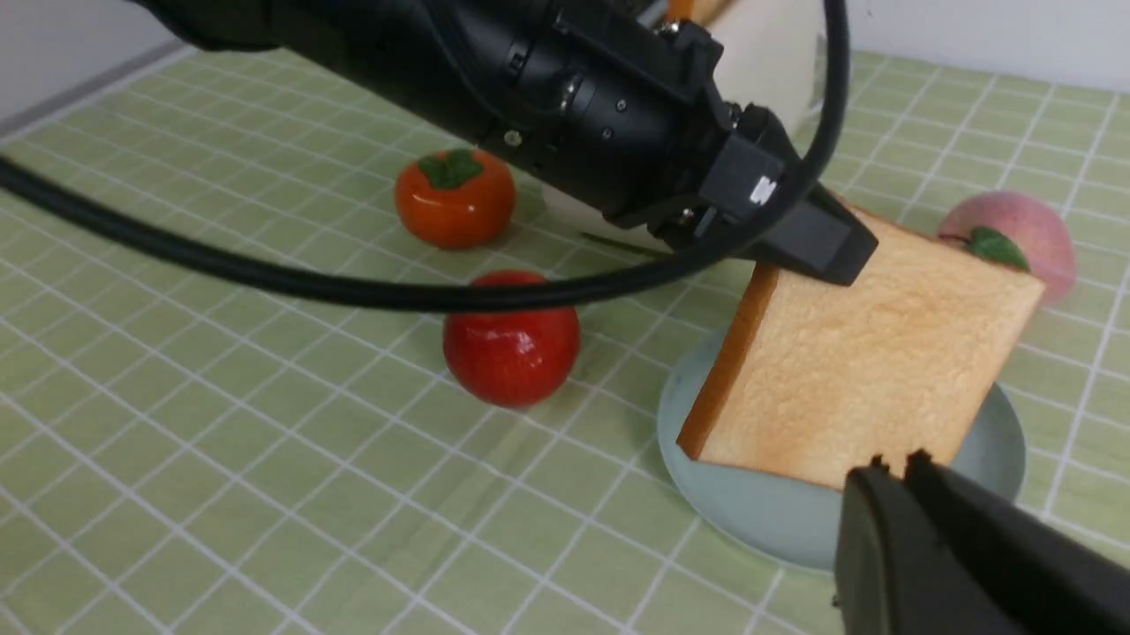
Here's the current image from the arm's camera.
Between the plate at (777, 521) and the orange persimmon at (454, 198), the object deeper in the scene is the orange persimmon.
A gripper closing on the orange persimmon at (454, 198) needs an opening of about 8.9 cm.
